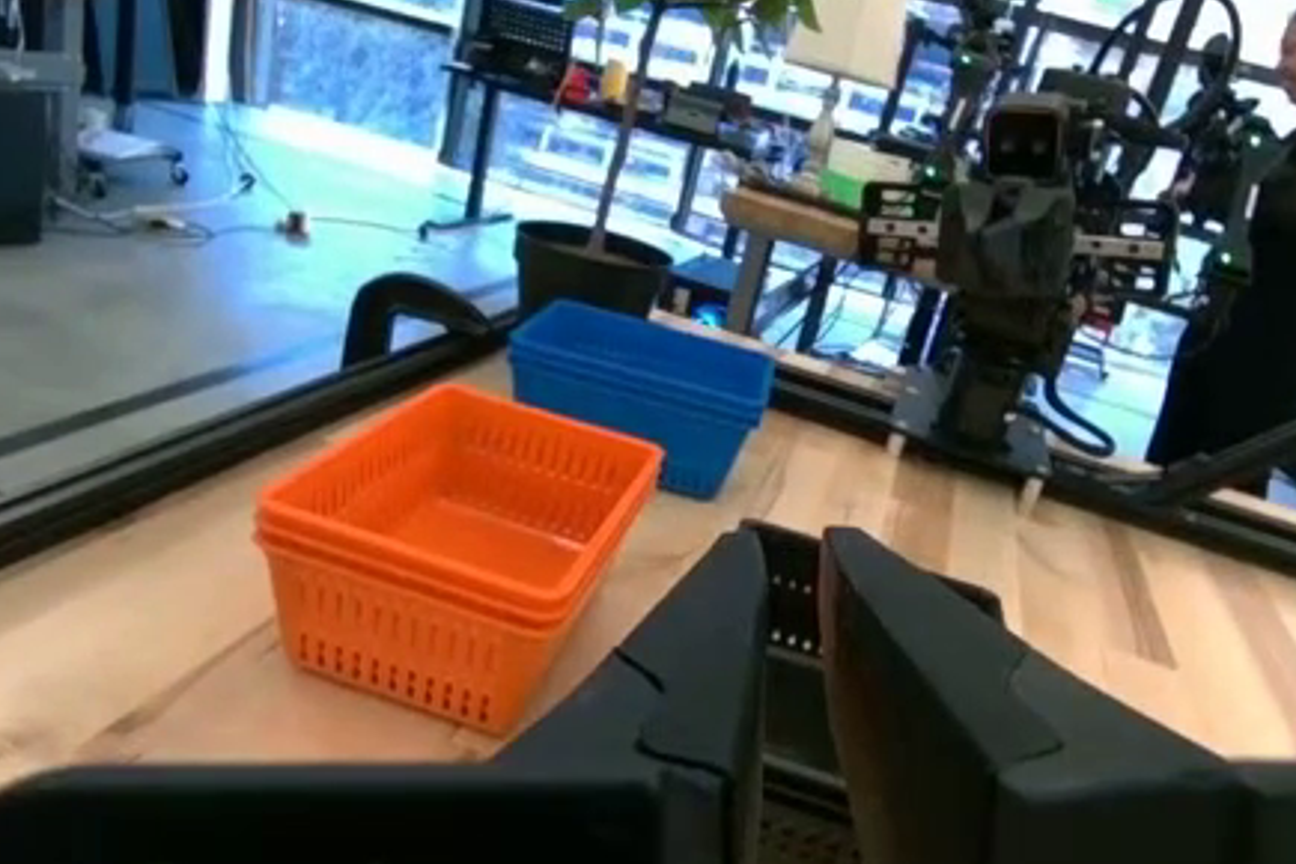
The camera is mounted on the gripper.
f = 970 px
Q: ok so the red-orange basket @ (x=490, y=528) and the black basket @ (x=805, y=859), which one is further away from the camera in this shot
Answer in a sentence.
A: The red-orange basket, it's more distant.
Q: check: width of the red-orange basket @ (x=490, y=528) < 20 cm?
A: yes
